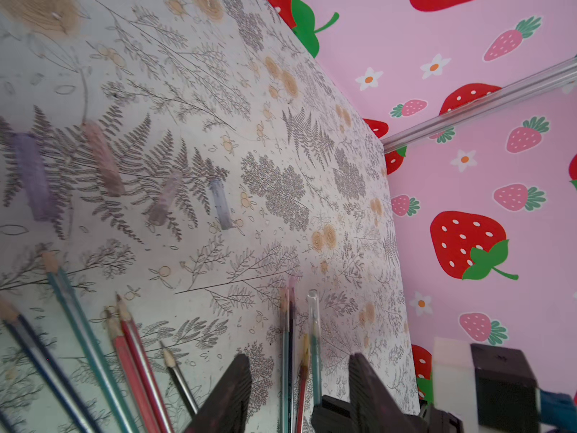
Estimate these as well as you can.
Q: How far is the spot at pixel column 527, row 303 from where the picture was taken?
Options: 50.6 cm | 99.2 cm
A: 50.6 cm
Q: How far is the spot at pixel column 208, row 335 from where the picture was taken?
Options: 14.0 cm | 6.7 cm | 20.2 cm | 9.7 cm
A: 20.2 cm
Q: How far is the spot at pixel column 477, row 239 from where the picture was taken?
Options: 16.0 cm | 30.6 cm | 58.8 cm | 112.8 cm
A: 58.8 cm
